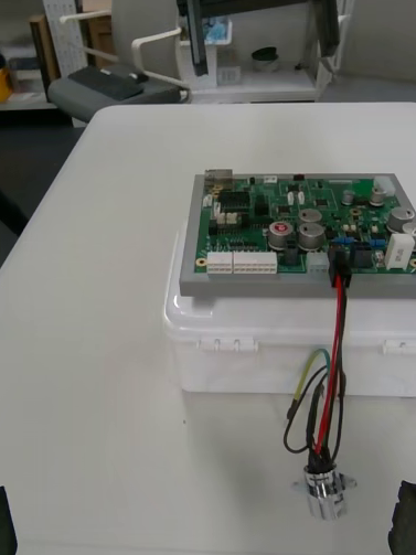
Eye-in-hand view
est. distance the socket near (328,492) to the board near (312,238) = 0.174 m
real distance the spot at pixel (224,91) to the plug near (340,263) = 2.428 m
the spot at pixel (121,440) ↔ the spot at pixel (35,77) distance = 2.725 m
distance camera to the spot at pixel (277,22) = 2.483 m
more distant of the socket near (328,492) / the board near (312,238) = the board
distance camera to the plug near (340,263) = 0.302 m
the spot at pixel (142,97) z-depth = 1.749 m
